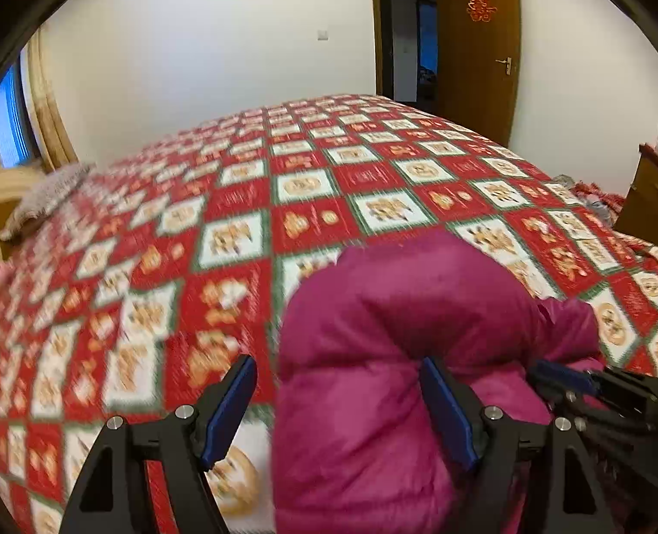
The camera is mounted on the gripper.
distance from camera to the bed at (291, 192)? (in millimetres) 351
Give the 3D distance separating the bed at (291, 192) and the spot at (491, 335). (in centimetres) 30.3
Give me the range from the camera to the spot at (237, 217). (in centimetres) 32.0
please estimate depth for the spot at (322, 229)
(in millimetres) 285
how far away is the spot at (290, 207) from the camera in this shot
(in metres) 0.324
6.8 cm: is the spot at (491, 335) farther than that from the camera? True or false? True
